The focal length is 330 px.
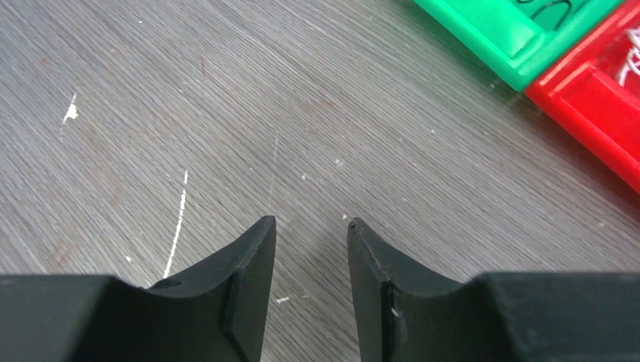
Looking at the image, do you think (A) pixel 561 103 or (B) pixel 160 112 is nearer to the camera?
(A) pixel 561 103

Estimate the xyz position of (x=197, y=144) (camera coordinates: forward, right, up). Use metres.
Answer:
(0.209, -0.076, 0.026)

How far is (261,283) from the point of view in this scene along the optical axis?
11.0 cm

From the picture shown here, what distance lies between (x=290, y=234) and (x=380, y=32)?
15.5 centimetres

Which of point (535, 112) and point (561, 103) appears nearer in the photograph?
point (561, 103)

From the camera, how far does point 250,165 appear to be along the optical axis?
0.667ft

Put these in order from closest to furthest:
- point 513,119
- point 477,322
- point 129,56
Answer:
point 477,322 < point 513,119 < point 129,56

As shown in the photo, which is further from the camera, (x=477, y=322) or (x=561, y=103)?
(x=561, y=103)

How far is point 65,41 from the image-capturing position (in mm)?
240

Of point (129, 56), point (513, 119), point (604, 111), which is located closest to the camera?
point (604, 111)

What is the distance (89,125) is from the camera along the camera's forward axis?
0.217 metres

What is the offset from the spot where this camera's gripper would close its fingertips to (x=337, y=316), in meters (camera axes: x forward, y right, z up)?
(0.026, 0.015, -0.053)

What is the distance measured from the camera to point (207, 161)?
8.08 inches

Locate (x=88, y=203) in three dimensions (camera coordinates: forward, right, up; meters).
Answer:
(0.201, -0.141, -0.011)

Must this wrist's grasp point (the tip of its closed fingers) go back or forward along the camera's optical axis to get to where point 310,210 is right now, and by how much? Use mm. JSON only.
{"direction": "forward", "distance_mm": 44}

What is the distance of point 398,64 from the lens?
221mm

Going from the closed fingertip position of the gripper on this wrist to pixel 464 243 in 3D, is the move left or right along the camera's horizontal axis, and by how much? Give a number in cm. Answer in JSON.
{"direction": "right", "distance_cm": 8.7}

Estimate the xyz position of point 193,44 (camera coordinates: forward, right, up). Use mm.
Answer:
(234, -88, 102)

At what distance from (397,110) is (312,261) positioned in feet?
0.358

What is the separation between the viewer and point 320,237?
0.617 ft

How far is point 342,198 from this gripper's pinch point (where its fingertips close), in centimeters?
5.0

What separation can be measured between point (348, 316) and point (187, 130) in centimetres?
15.2

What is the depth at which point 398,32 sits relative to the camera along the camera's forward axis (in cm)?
22.9

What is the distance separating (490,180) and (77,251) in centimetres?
24.9

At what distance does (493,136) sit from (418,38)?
0.086m

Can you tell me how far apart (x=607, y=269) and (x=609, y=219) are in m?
0.029

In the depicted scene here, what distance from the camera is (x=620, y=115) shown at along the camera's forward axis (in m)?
0.158
